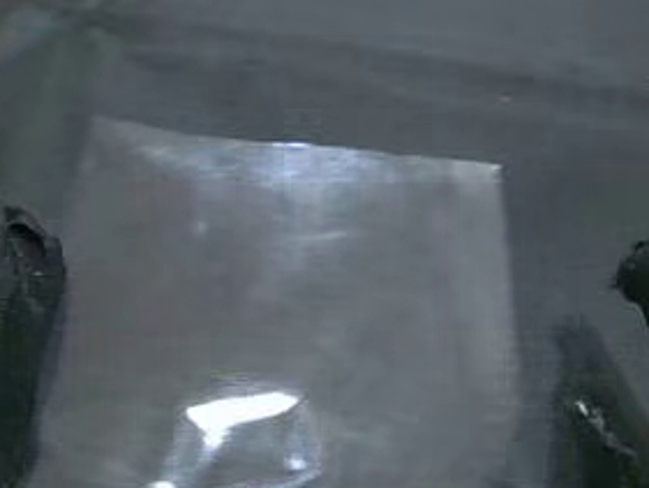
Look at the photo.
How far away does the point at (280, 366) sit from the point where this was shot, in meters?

0.117 meters

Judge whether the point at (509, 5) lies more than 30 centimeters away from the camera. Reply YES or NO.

NO

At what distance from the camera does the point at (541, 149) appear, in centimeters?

14.6 centimeters

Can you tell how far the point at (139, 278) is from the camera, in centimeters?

12.2 centimeters

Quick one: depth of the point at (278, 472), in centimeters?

10.9 centimeters

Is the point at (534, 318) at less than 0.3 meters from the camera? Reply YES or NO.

YES

